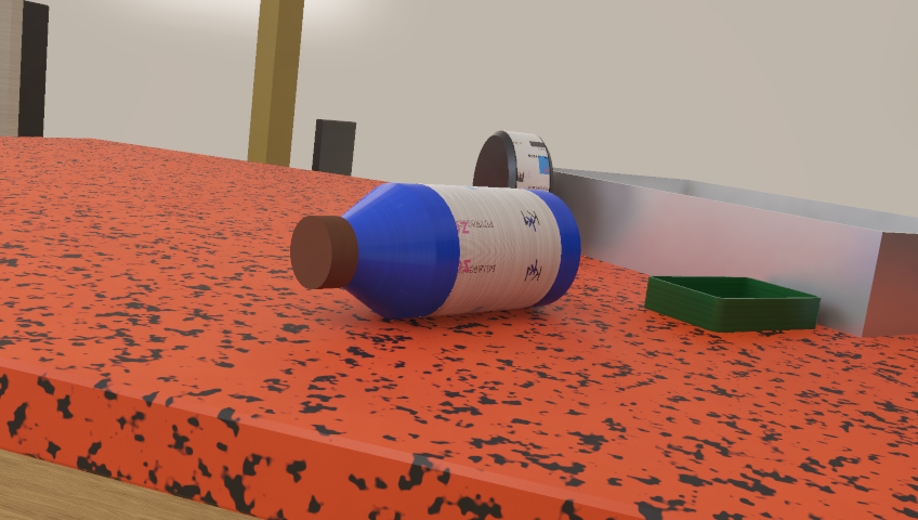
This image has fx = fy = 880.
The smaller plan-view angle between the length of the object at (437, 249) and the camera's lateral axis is 43 deg.
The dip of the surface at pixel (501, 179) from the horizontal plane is 90 deg.
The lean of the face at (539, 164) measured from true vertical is 32 deg.
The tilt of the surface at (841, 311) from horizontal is 90 deg.
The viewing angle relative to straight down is 81 deg.
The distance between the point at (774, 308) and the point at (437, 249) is 204 mm.
